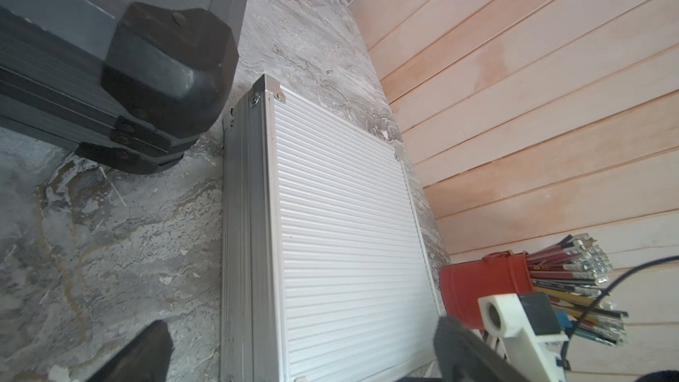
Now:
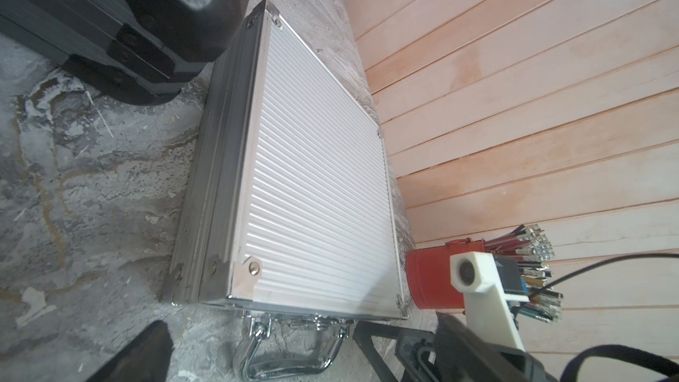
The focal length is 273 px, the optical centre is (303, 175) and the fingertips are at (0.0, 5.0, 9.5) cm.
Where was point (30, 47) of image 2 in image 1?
[46, 141]
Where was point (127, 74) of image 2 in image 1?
[131, 152]
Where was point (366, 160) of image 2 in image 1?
[388, 191]
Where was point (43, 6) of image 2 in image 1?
[50, 112]
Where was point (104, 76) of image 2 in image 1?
[112, 155]
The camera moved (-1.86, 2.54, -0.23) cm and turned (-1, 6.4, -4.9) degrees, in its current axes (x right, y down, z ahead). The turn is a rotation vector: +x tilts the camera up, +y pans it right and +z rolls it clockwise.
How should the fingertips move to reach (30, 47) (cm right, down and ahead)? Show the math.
In image 1: (46, 141)
Lens distortion: small, but non-square pixels can throw off triangulation
Depth: about 12.8 cm
Right of the camera: about -12.8 cm
Down from the camera: about -5.7 cm
From the fingertips = (right, down, depth) - fingertips = (-12.8, -5.7, 12.8) - (0.0, 5.0, 9.5) = (-12.8, -10.7, 3.3) cm
Between the fingers? no
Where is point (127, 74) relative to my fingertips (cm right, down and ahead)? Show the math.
In image 1: (131, 152)
Lens distortion: small, but non-square pixels can throw off triangulation
Depth: about 13.9 cm
Right of the camera: about -9.0 cm
Down from the camera: about -4.8 cm
From the fingertips = (right, down, depth) - fingertips = (-9.0, -4.8, 13.9) - (0.0, 5.0, 9.5) = (-9.0, -9.8, 4.4) cm
Between the fingers? no
